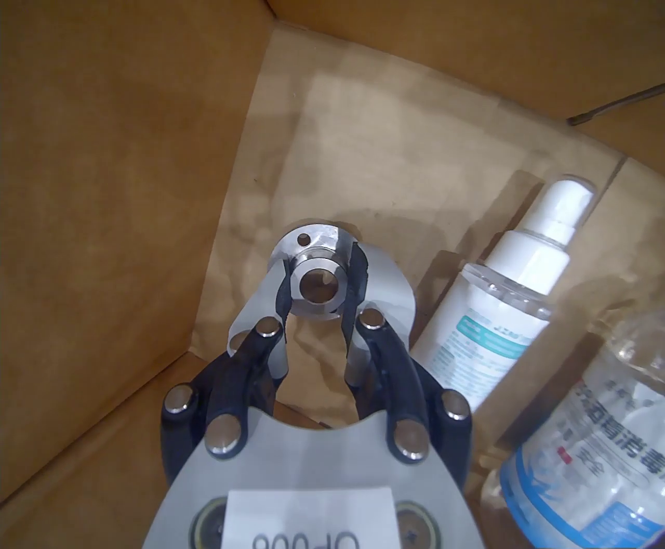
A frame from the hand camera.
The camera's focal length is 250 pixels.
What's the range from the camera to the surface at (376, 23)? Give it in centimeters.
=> Estimated at 9.2 centimetres.
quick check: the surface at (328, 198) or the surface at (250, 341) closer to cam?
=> The surface at (250, 341) is nearer.
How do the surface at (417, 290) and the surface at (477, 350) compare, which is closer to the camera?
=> the surface at (477, 350)
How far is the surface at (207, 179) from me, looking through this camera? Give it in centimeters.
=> Depth: 12.8 centimetres.
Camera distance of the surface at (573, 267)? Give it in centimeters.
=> 10.9 centimetres or so.
